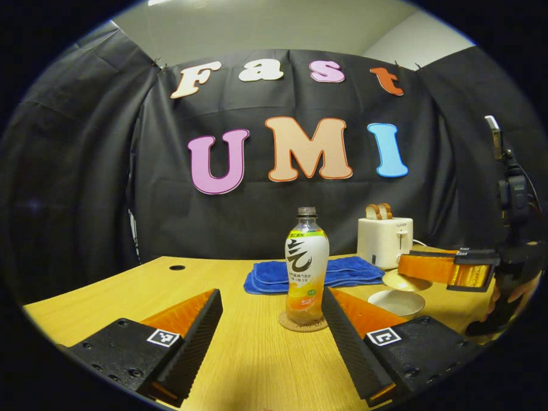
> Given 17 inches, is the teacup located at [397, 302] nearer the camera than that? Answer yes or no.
yes
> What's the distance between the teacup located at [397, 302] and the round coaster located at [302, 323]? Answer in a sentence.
It's about 6.3 inches.
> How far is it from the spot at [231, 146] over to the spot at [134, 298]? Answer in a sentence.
I get 25.4 inches.
